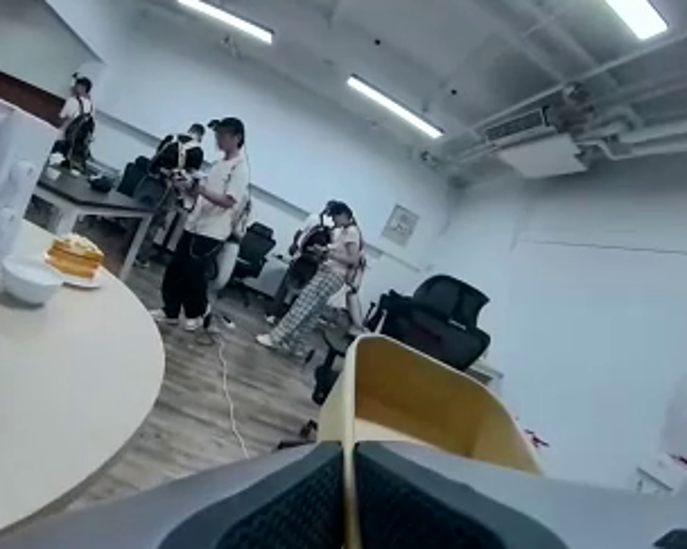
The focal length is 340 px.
Ranking the spot at (450, 245) and the spot at (102, 159) by depth, the farther comes out as the spot at (450, 245).
The real-world distance between the spot at (450, 245) and the spot at (484, 373) is approximately 2.52 meters.
The image puts the spot at (514, 62) at a depth of 2.77 meters.
The distance from the spot at (374, 545) to the spot at (102, 159) is 5.18 meters.
